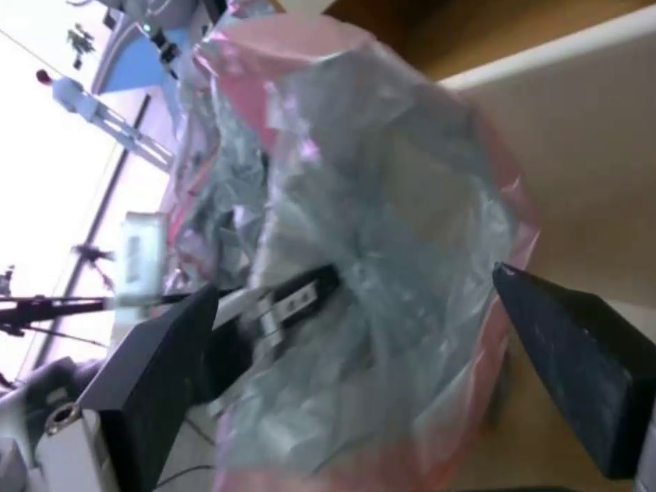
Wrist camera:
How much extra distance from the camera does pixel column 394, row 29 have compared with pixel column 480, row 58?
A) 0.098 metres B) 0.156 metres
B
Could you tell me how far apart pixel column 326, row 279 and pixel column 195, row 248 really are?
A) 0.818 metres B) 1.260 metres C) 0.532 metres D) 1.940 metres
A
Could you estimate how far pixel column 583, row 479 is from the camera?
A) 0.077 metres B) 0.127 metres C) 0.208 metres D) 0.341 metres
D
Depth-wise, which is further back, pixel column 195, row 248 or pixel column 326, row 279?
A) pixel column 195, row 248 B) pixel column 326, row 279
A
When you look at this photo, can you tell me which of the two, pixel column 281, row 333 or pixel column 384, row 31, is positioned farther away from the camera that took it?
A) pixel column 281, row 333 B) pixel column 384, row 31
B
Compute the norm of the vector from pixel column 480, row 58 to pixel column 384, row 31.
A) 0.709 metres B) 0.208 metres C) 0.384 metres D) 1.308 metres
B
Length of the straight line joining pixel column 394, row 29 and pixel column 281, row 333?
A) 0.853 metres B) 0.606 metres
B
